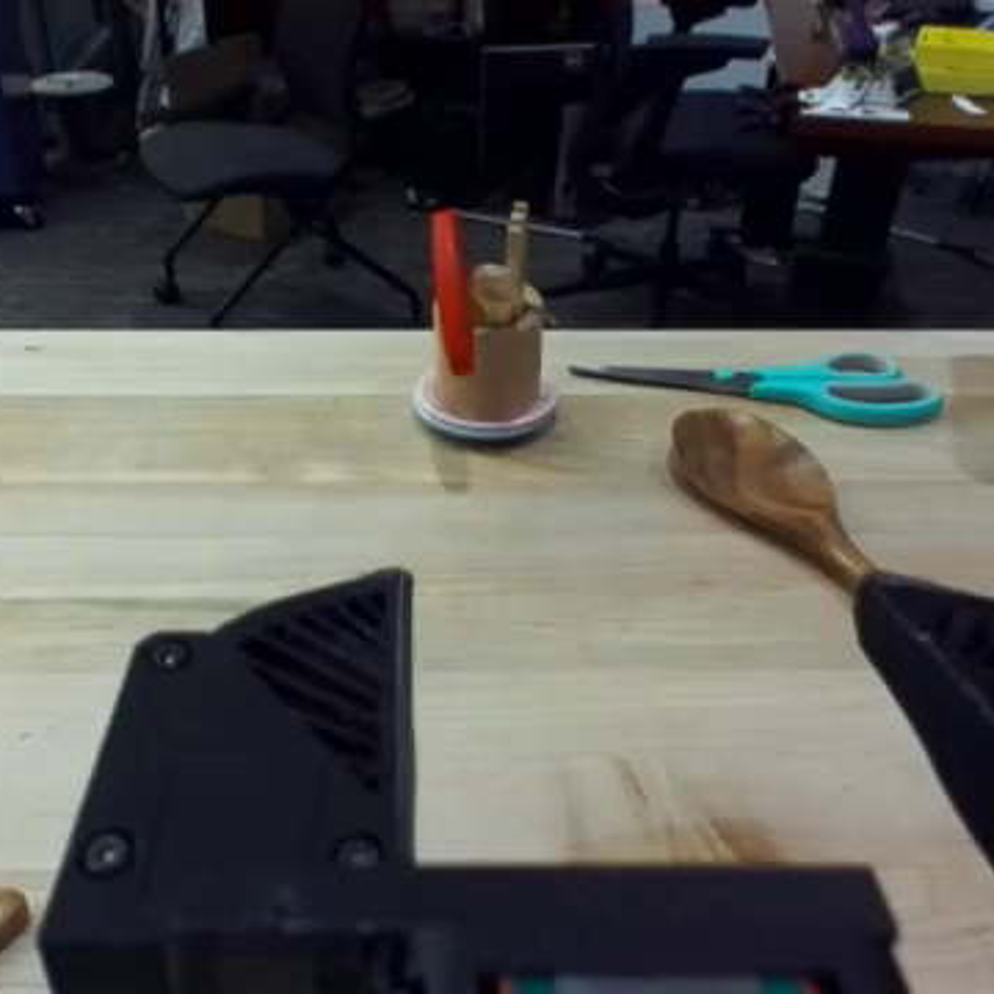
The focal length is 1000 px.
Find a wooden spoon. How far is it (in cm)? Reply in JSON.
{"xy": [744, 468], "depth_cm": 50.0}
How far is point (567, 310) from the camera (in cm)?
264.6
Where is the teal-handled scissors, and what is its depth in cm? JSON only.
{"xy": [849, 385], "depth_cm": 58.5}
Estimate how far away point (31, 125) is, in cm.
344.4
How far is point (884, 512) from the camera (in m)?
0.502
